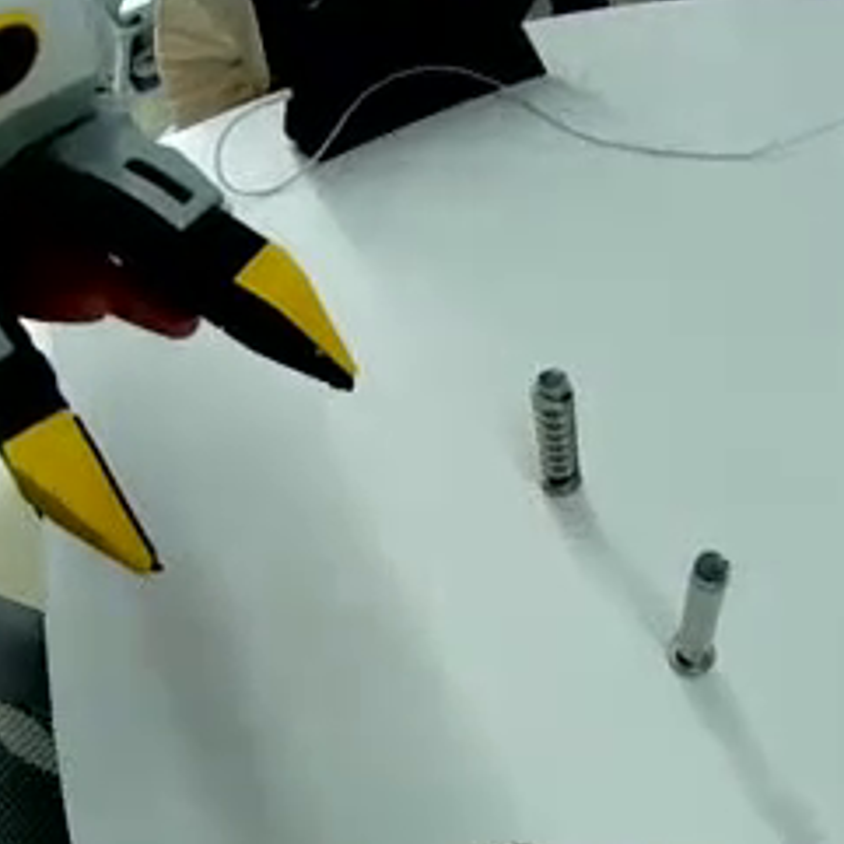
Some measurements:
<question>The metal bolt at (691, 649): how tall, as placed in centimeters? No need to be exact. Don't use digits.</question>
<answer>Six centimetres</answer>
